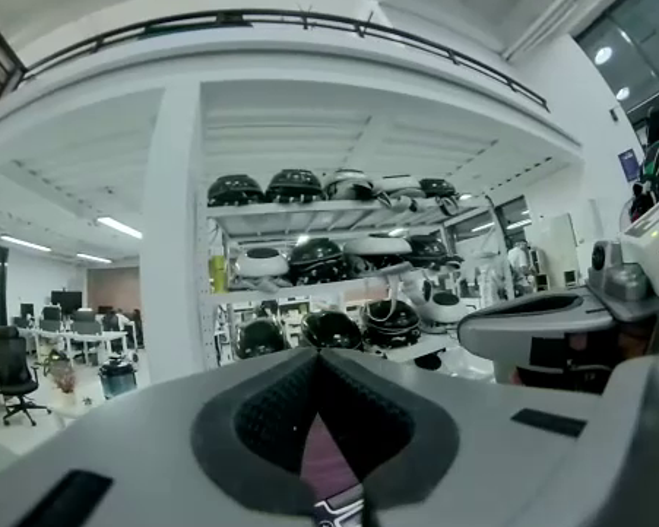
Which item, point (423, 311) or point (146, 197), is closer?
point (146, 197)

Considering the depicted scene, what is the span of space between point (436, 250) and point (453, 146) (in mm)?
2049

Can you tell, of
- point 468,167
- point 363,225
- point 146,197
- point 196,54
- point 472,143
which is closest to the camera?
point 146,197

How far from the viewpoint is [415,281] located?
1.161 meters

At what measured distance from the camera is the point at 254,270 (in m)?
1.001

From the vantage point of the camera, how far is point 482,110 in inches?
57.48

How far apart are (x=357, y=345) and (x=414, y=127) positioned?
2.174 metres

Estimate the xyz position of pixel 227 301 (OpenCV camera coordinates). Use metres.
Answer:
(-0.459, 0.178, 0.937)

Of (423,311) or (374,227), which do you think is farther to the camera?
(374,227)

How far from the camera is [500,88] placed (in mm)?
1488

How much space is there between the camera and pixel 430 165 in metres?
2.847

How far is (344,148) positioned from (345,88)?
1105 mm

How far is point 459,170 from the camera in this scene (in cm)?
302.5

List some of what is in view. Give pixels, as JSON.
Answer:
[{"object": "purple cooker", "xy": [323, 456]}]

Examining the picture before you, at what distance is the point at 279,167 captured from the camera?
7.852ft

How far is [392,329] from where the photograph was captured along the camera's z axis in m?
1.216

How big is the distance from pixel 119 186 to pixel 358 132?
2889 millimetres

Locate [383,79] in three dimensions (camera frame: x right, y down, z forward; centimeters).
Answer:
(39.0, -124.4, 119.5)
